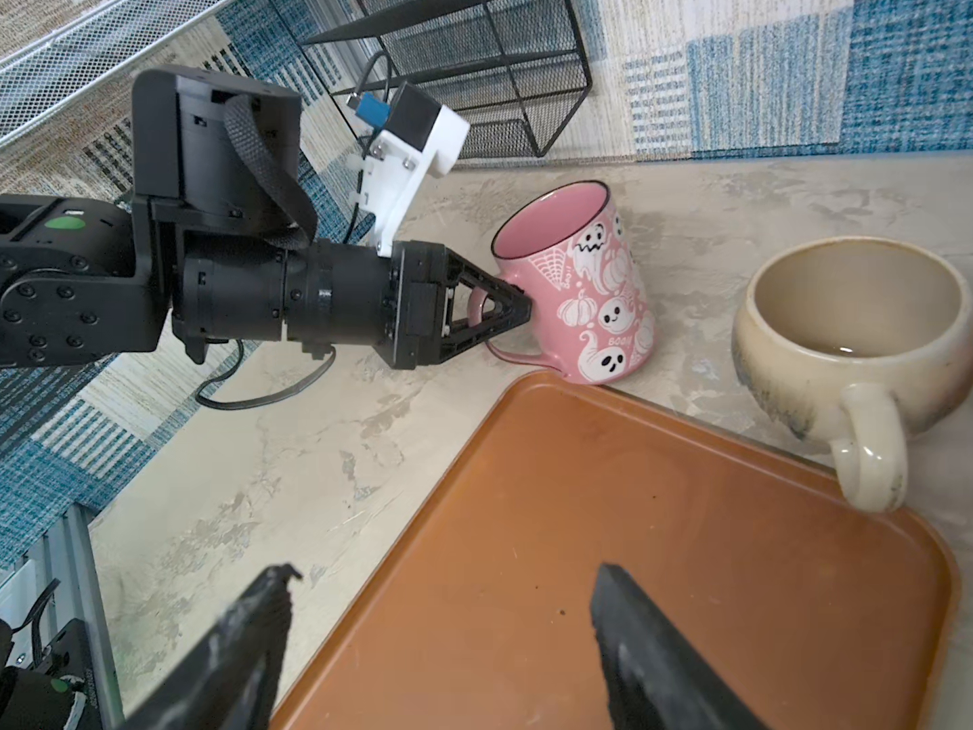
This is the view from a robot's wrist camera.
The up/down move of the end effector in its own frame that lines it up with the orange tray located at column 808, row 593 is 0.124 meters down.
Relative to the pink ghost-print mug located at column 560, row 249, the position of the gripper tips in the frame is lower.
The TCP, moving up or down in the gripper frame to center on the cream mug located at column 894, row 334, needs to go 0.024 meters down.
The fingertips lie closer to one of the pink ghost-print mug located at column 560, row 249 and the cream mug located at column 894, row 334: the pink ghost-print mug.
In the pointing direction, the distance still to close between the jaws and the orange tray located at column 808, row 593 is 0.087 meters.
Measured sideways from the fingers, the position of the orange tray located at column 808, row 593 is 0.187 meters to the right.
